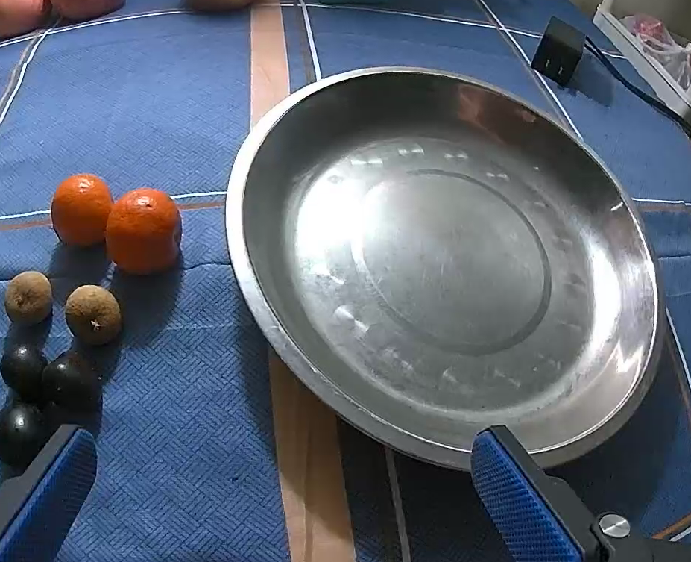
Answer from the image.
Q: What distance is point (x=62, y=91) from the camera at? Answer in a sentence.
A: Point (x=62, y=91) sits about 268 mm away.
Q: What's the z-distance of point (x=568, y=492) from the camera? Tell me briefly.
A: 81 mm, roughly.
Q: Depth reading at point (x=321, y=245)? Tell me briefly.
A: 227 mm or so.
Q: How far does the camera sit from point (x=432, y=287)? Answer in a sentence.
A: It's about 225 mm away.
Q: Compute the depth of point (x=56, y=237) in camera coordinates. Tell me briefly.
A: Close to 208 mm.
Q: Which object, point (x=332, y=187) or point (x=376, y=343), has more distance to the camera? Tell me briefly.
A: point (x=332, y=187)
